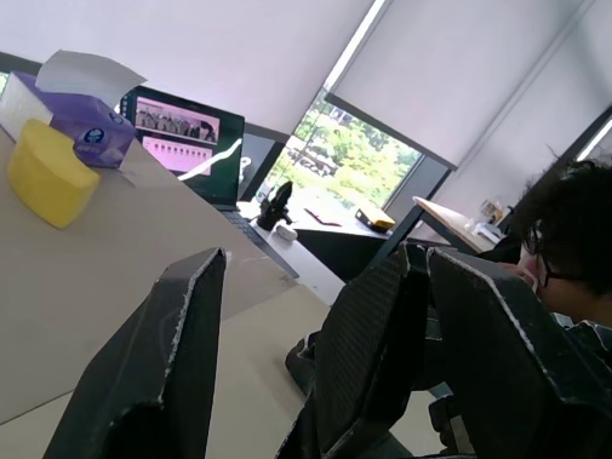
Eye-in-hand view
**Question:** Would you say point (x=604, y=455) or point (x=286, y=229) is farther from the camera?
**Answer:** point (x=286, y=229)

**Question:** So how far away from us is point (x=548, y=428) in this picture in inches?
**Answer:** approx. 2.4 inches

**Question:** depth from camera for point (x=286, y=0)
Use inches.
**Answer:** approx. 44.8 inches

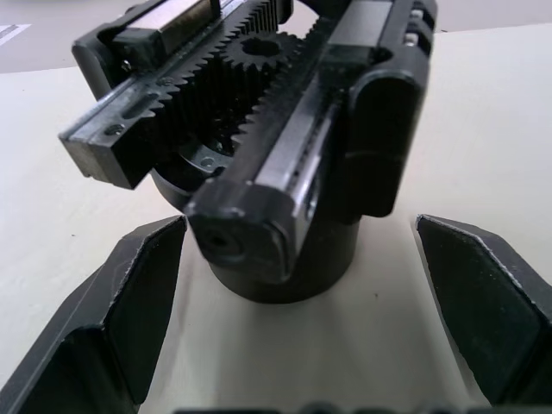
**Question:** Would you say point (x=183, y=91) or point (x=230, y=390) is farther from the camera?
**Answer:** point (x=230, y=390)

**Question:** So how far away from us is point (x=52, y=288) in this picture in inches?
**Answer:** approx. 4.4 inches

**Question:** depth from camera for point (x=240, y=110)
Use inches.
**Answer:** approx. 2.9 inches

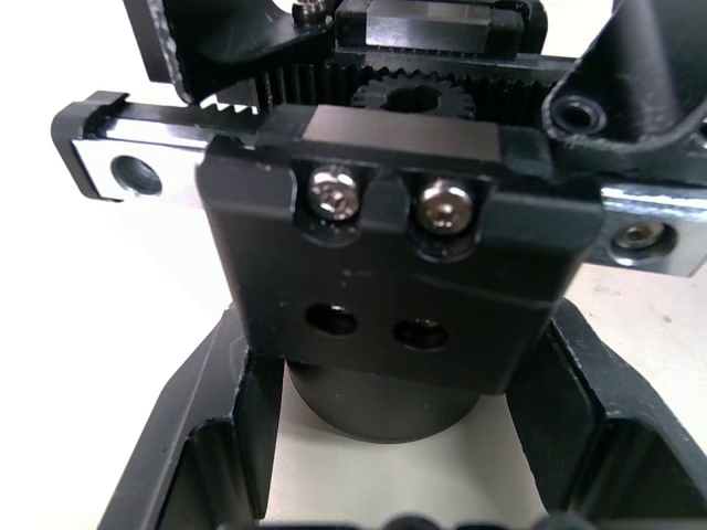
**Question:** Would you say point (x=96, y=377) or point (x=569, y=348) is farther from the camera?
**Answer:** point (x=96, y=377)

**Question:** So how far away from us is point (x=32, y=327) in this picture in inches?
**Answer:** approx. 4.2 inches

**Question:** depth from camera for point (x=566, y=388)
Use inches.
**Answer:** approx. 2.5 inches

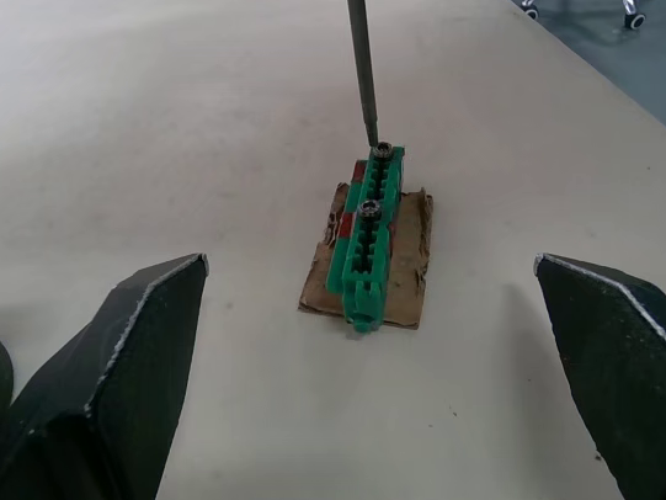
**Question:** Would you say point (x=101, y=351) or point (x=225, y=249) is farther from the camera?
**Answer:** point (x=225, y=249)

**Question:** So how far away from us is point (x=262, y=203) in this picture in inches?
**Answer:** approx. 5.3 inches

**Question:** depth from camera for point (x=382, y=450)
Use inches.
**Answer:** approx. 3.6 inches

